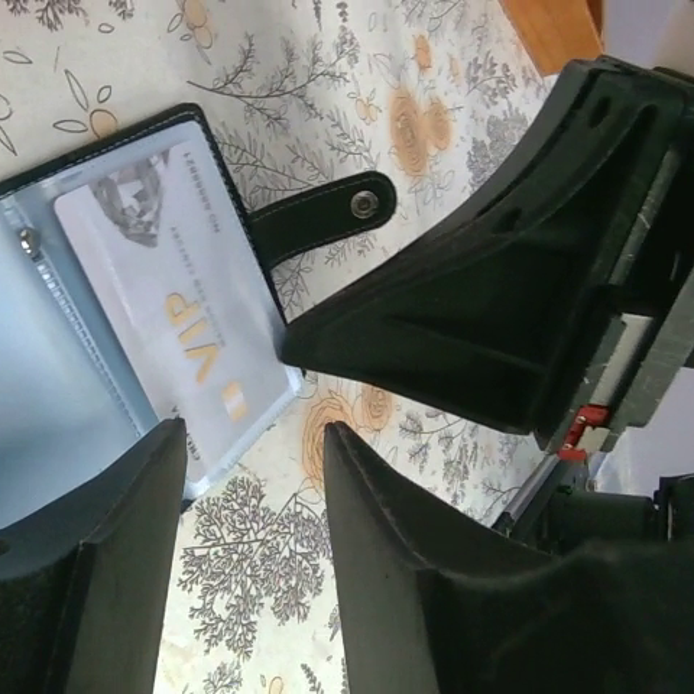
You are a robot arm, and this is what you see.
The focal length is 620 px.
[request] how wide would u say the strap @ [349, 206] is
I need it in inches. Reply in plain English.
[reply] Measured across, the strap @ [349, 206] comes to 0.8 in.
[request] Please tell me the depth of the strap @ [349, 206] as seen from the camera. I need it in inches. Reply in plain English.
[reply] The z-distance from the camera to the strap @ [349, 206] is 8.4 in.
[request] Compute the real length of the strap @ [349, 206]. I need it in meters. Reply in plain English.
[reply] The estimate for the length of the strap @ [349, 206] is 0.053 m.
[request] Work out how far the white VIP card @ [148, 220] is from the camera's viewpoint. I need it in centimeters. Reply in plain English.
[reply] The z-distance from the camera to the white VIP card @ [148, 220] is 17.2 cm.
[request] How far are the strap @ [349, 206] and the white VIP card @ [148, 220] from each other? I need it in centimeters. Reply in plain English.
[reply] The white VIP card @ [148, 220] lies at a distance from the strap @ [349, 206] of about 7.6 cm.
